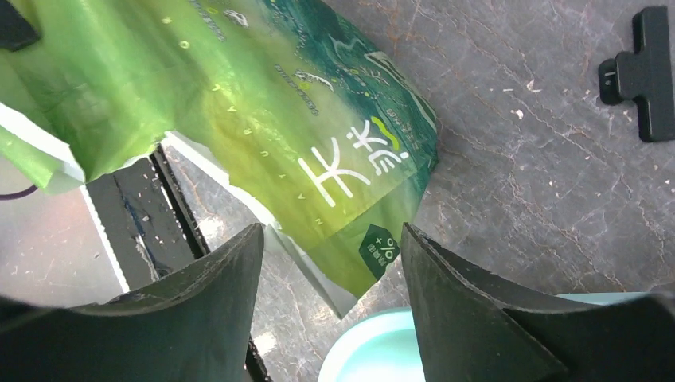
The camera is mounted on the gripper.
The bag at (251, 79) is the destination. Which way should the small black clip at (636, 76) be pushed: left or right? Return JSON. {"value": "left"}
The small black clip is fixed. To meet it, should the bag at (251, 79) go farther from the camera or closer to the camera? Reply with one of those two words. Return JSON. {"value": "farther"}
